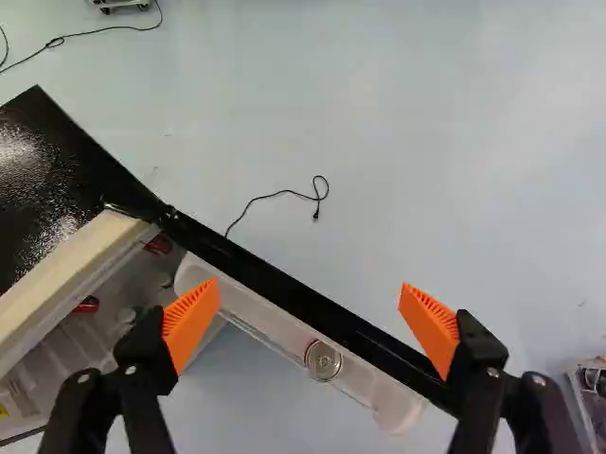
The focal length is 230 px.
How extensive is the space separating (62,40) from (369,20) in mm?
2581

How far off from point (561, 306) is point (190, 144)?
2.237 m

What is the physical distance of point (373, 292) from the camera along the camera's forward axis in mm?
1106

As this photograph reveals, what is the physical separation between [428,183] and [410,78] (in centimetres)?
93.5

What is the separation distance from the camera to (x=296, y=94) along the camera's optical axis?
1574 mm

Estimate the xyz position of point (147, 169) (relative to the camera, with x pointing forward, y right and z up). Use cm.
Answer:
(130.4, -95.5, 39.2)

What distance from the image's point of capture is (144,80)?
5.159 feet

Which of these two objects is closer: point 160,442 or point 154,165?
point 160,442

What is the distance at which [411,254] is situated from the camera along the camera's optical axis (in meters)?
1.187

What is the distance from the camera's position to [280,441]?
86.0cm

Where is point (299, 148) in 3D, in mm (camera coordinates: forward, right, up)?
(1402, -76, 547)

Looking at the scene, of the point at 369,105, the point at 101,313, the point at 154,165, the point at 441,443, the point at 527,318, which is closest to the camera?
the point at 101,313

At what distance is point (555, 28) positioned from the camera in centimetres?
198.0

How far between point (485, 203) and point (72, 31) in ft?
11.211

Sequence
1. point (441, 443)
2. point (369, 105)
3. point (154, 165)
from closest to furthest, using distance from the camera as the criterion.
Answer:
point (441, 443) < point (154, 165) < point (369, 105)

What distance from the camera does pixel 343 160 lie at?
138.5 cm

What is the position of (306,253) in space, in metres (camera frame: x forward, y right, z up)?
(1.162, -0.029, -0.081)

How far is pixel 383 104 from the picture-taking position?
1563mm

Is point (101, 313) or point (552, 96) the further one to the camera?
point (552, 96)

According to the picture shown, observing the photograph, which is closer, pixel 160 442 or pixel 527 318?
pixel 160 442

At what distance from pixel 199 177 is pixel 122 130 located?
0.643 meters

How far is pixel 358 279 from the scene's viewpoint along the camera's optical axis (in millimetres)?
1126

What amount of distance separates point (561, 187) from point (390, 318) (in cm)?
138.5
